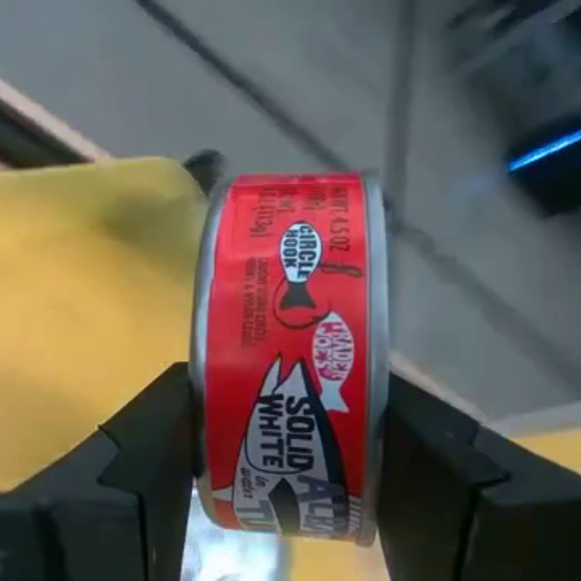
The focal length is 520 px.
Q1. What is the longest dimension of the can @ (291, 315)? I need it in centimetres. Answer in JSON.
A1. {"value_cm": 7}

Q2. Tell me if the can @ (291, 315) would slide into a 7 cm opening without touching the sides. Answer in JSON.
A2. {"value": true}

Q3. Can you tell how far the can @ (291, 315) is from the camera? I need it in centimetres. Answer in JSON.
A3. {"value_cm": 9}

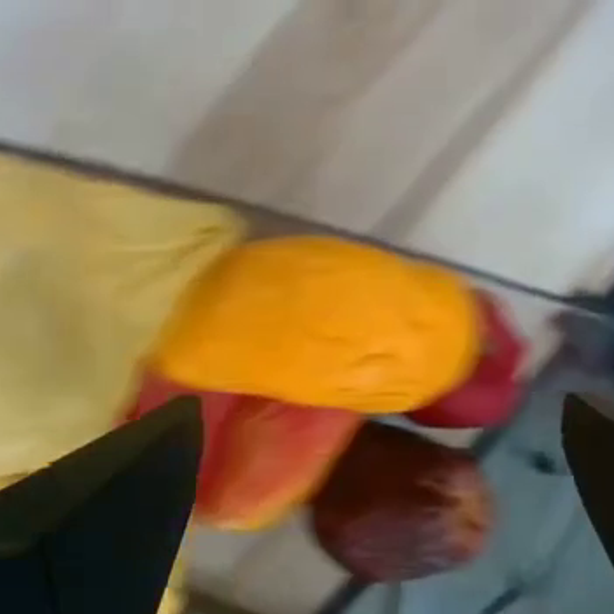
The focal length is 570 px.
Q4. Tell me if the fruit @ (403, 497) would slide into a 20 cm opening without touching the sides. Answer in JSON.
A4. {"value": true}

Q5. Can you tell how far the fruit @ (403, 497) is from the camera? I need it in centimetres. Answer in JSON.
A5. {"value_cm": 23}

